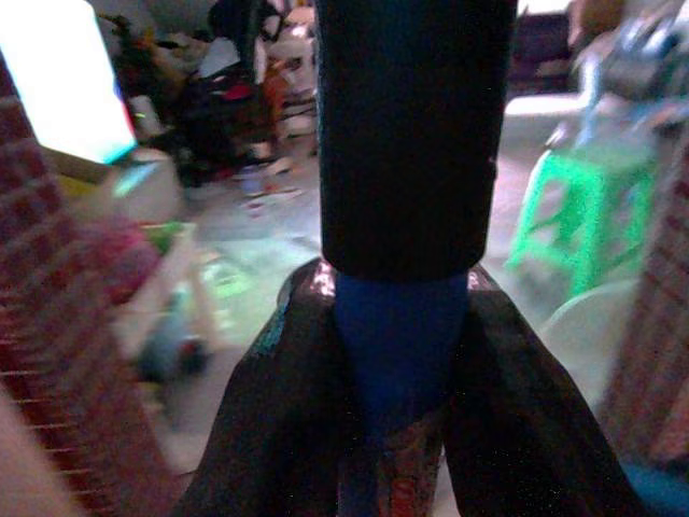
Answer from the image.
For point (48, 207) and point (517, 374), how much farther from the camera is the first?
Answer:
49.5 centimetres
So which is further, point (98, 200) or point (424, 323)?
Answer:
Point (98, 200)
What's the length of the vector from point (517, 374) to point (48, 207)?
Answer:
64.1 centimetres
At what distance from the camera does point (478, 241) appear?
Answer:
6.4 centimetres
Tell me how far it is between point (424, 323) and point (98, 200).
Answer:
108.5 centimetres
